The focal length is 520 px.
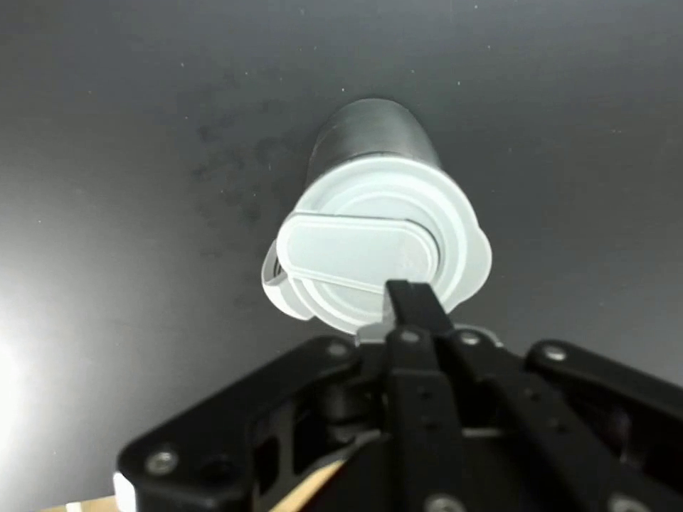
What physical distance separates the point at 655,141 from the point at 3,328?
64.8 centimetres

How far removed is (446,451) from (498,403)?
0.072 feet

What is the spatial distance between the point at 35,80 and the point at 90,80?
50 mm

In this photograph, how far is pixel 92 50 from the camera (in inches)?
16.98

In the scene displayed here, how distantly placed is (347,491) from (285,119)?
0.400m

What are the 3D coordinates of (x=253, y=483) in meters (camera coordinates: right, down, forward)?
(-0.015, 0.039, 0.089)

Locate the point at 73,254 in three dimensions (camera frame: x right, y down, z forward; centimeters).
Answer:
(-26.4, -0.2, 50.3)

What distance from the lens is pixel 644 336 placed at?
0.517 m

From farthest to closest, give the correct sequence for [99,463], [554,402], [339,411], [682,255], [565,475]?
[99,463], [682,255], [339,411], [554,402], [565,475]

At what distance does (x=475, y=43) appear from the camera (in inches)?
16.61

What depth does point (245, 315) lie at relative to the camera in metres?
0.523

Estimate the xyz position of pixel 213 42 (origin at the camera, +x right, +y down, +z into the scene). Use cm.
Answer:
(-10.5, -17.6, 42.7)

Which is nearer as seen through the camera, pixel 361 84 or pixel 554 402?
pixel 554 402

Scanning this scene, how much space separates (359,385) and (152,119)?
40.0 cm

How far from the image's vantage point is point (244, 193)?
18.69 inches

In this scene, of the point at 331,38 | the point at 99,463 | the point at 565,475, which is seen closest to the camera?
the point at 565,475

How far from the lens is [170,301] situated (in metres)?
0.520

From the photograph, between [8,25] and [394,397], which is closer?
[394,397]

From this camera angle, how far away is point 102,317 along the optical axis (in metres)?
0.529

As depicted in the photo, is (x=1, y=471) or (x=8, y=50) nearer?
(x=8, y=50)

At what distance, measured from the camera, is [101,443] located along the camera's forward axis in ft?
1.943

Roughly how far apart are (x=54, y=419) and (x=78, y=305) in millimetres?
159

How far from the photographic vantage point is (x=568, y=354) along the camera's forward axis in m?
0.123
